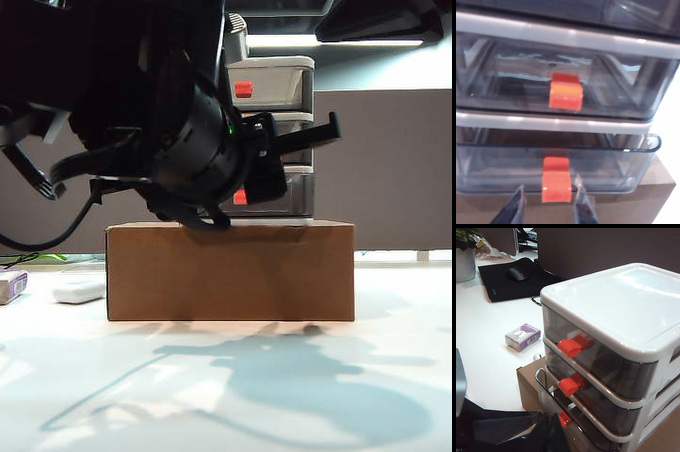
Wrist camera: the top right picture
Query: I'd like to know the width of the red handle at (556, 186). Measure in centimeters. Tell me briefly.
Result: Just about 1.7cm.
Query: I'd like the real length of the red handle at (556, 186), please. Measure in centimeters. Tell me briefly.
Result: It comes to about 2.6cm.
Query: Depth of the red handle at (556, 186) from the viewer? Measure in centimeters. Tell me briefly.
Result: 12.1cm or so.
